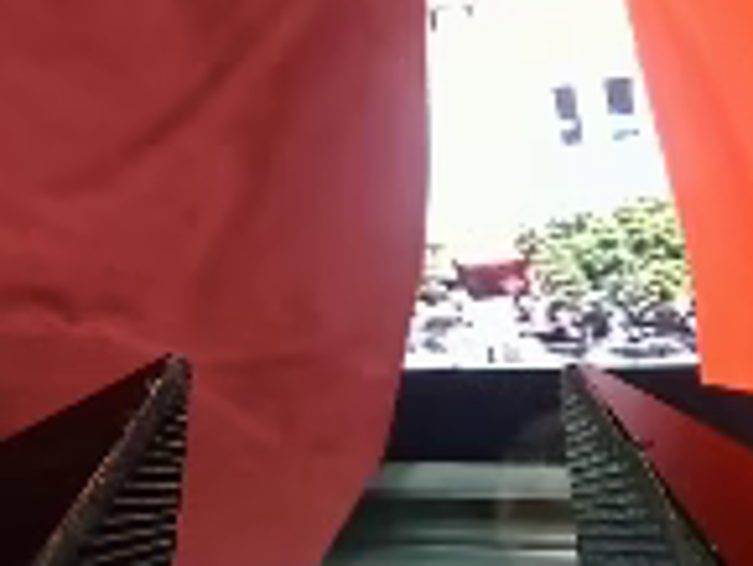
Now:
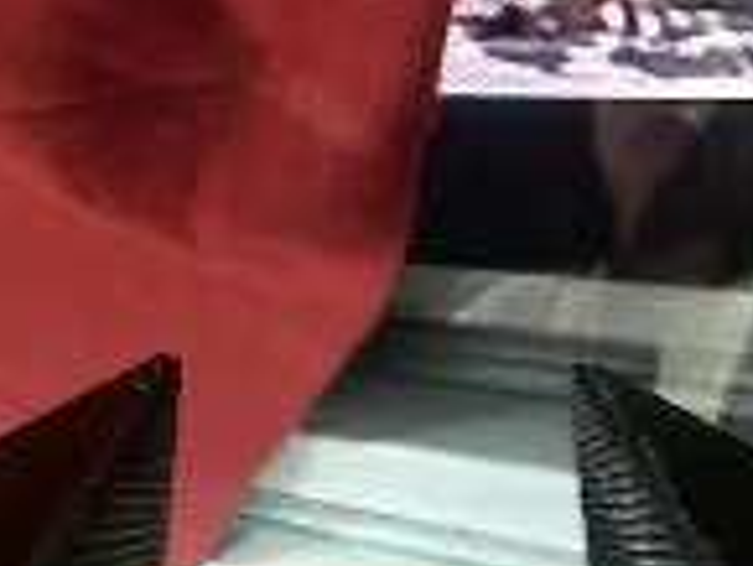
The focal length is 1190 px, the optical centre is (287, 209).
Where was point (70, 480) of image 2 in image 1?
on the gripper
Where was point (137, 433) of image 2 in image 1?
on the gripper
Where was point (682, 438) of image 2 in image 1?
on the gripper
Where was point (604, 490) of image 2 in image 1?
on the gripper
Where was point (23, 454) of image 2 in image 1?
on the gripper
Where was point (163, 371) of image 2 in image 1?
on the gripper
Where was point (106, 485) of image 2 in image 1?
on the gripper
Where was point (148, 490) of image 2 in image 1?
on the gripper
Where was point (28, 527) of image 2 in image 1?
on the gripper
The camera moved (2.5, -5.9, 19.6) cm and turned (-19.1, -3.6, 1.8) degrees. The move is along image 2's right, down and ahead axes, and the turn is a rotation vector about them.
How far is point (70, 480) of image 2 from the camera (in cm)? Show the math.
Match in image 1: it moves with the camera, so can't triangulate
Estimated depth ≈ 12.5 cm
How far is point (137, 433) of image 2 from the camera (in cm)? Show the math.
Match in image 1: it moves with the camera, so can't triangulate
Estimated depth ≈ 14.5 cm
